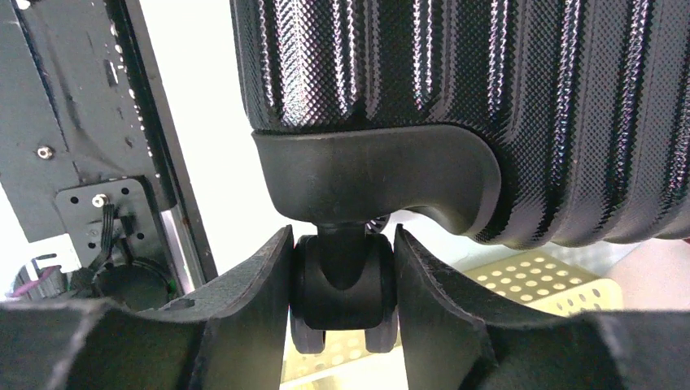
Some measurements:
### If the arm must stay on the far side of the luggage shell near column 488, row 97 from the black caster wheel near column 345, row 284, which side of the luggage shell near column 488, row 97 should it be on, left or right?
right

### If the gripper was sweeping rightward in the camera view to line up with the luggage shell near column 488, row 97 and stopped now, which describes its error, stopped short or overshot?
stopped short

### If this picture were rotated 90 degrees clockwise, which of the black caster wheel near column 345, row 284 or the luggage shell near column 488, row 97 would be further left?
the black caster wheel

